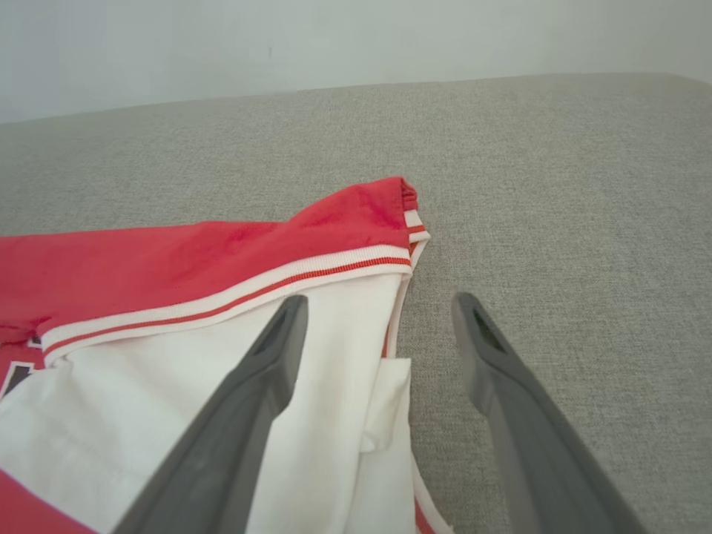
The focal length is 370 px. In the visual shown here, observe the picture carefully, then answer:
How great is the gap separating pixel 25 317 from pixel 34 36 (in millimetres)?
543

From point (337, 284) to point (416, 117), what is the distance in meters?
0.181

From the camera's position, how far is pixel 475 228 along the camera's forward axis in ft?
0.641

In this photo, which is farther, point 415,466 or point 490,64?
point 490,64

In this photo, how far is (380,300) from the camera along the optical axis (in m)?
0.161

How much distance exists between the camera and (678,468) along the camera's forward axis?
4.40 inches

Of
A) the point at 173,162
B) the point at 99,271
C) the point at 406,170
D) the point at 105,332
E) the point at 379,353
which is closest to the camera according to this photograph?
the point at 379,353

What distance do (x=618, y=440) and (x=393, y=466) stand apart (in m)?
0.086

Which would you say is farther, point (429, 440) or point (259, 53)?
point (259, 53)

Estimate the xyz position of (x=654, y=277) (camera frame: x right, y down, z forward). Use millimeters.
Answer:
(146, 4, 162)

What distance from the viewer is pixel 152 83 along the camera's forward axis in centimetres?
54.9

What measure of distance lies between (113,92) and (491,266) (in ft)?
2.042

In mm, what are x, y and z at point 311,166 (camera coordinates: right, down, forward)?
(-29, -68, 255)

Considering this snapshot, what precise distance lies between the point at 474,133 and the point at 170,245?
0.210 meters

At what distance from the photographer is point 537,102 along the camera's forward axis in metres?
0.288

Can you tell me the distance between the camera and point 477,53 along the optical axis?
0.459 m

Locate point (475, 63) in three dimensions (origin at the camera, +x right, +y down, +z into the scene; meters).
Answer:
(0.153, -0.262, 0.468)

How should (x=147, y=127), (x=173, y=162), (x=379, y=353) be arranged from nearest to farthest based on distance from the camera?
1. (x=379, y=353)
2. (x=173, y=162)
3. (x=147, y=127)

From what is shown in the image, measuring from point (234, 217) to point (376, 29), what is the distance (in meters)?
0.364

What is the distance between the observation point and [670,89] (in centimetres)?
30.2

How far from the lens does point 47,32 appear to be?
1.696 ft

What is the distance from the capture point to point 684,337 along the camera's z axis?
14.0cm

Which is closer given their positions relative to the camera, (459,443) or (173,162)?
(459,443)
